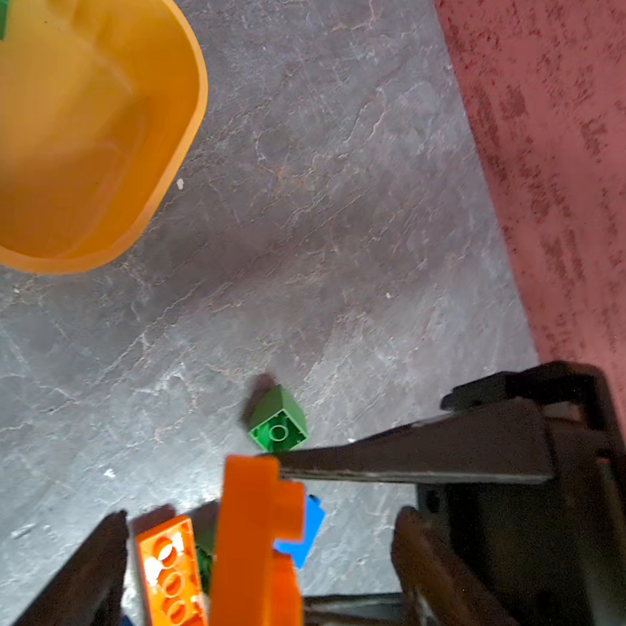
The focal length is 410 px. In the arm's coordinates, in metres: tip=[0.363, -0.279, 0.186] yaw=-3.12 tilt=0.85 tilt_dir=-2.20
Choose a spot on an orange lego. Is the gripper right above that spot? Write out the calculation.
Orange lego: at (250, 566)
Going straight down, the gripper lands at: (257, 535)
Gap right in the image ≈ -0.010 m
Gap up in the image ≈ 0.000 m
Image right, in the arm's axes = (cos(yaw), sin(yaw)) = (cos(-3.12), sin(-3.12)) = (-1.000, -0.022)
Image up, in the arm's axes = (-sin(yaw), cos(yaw)) = (0.022, -1.000)
Move = gap right × image right + gap up × image up = -0.010 × (-1.000, -0.022) + 0.000 × (0.022, -1.000) = (0.010, 0.000) m
Goal = tip + move = (0.363, -0.279) + (0.010, 0.000) = (0.373, -0.279) m
Length of the move = √(0.010² + 0.000²) = 0.010 m
Lined up (within 0.02 m)? 0.010 < 0.02, so yes
